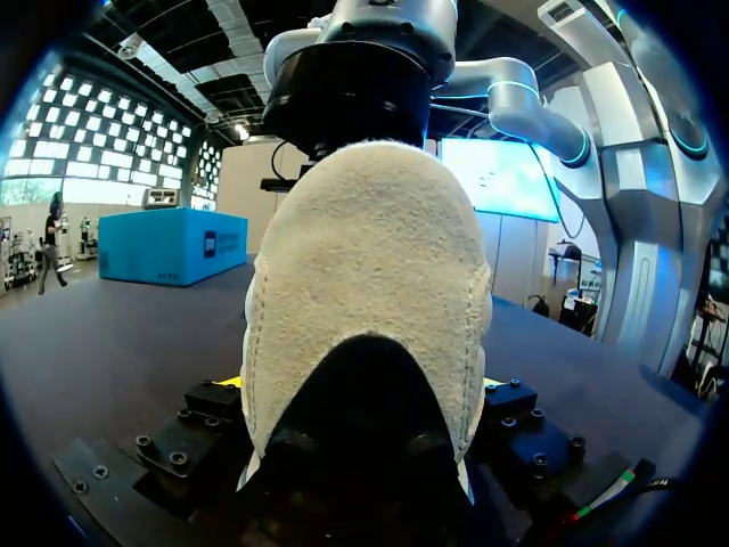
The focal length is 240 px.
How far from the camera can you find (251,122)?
4849mm

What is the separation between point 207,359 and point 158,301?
0.199 metres

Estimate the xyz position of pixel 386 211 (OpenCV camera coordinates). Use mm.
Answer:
(7, -18, 64)

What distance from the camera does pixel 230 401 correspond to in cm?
7.1

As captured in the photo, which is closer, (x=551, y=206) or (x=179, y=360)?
(x=179, y=360)

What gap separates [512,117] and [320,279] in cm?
51.7

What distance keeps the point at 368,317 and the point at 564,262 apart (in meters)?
3.158

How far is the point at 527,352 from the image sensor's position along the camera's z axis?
0.209m

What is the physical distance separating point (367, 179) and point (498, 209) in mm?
1976

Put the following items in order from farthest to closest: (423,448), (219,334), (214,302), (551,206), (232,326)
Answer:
(551,206)
(214,302)
(232,326)
(219,334)
(423,448)

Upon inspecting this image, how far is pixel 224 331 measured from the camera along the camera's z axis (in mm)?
213

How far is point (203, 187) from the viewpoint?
5.034 meters

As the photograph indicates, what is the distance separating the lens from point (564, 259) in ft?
6.881

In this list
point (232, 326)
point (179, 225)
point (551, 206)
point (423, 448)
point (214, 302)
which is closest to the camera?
point (423, 448)

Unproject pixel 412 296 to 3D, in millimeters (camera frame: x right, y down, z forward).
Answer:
(13, 5, 63)

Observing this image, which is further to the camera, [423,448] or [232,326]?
[232,326]

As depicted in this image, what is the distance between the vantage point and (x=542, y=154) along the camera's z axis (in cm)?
137.3

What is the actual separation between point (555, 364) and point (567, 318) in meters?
2.516

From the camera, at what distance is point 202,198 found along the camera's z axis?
5.068 m

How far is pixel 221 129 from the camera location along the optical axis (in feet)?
16.015

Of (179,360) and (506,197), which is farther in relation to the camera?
(506,197)

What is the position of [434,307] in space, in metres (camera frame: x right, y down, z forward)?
(0.019, 0.008, 0.063)
